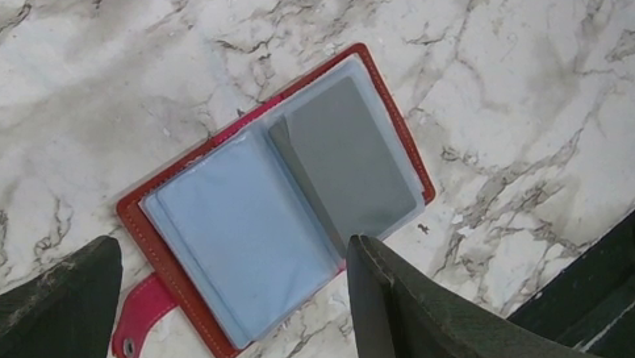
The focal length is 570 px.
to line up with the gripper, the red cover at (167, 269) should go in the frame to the right.
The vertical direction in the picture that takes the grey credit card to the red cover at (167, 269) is down.
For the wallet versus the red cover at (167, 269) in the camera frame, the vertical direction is up.
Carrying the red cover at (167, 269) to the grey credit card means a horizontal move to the right in the frame.
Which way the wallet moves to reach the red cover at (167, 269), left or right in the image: left.
